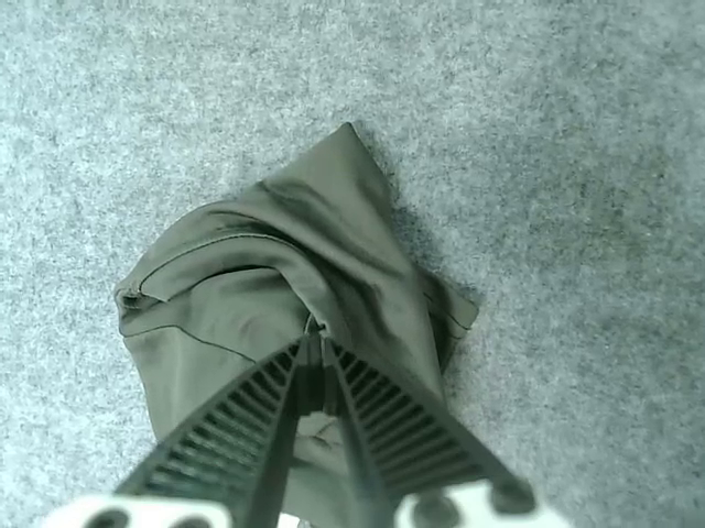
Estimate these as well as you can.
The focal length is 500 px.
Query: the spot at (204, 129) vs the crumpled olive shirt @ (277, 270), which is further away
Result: the spot at (204, 129)
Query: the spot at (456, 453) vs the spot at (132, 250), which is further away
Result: the spot at (132, 250)
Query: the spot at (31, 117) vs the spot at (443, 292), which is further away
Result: the spot at (31, 117)
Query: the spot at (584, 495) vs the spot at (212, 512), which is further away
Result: the spot at (584, 495)
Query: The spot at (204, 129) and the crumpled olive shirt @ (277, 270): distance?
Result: 3.9 inches
